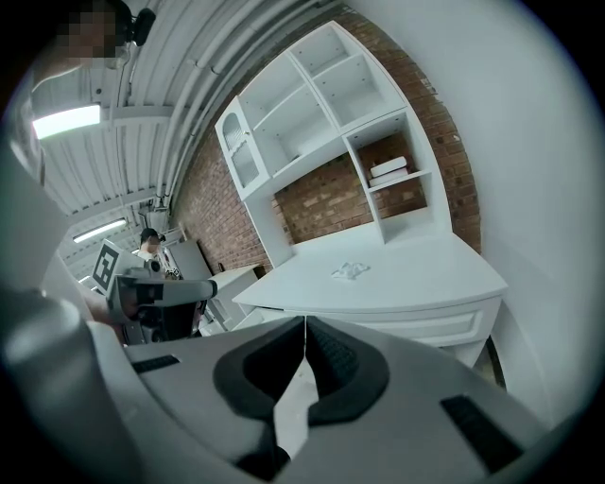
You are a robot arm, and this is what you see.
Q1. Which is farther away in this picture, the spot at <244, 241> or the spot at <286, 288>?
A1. The spot at <244, 241>

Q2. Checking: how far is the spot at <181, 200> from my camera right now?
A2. 87.4 inches

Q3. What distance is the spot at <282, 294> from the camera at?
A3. 21.7 inches

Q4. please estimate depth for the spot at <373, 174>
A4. 21.0 inches

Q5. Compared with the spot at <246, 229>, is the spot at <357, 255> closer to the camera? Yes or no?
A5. Yes

